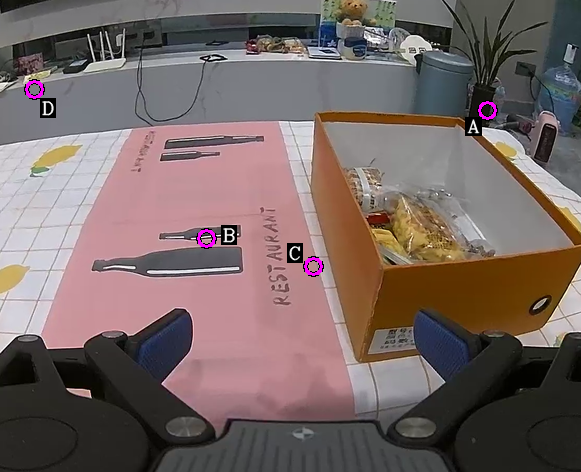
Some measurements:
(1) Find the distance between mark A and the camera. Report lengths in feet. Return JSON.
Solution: {"result_ft": 5.9}
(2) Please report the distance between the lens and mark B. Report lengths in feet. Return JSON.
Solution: {"result_ft": 1.5}
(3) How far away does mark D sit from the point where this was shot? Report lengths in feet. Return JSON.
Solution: {"result_ft": 4.6}
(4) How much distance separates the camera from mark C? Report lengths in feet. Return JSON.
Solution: {"result_ft": 1.4}
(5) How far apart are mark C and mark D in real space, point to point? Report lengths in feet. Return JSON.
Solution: {"result_ft": 5.6}
